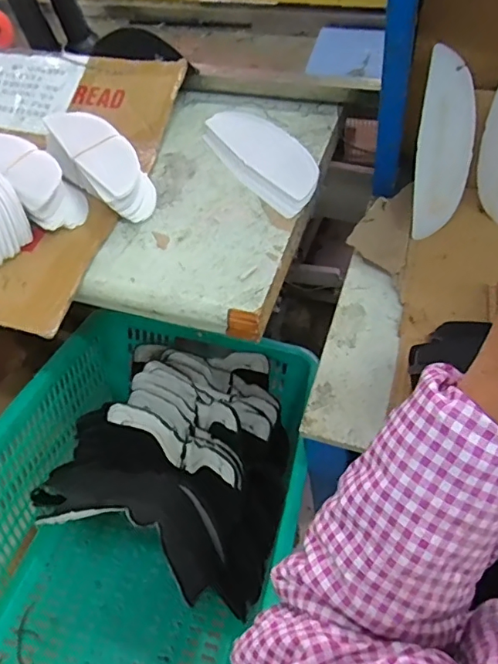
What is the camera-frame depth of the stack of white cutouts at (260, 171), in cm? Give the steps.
Opposite edges: (213, 115), (311, 199)
Real size across the line of sight ≈ 18.1 cm
Size in pixels = √((311 - 213)² + (199 - 115)²) = 129 px
Focal length ≈ 510 px
Depth = focal length · real size / size in pixels = 510 · 18.1 / 129 = 71.6 cm
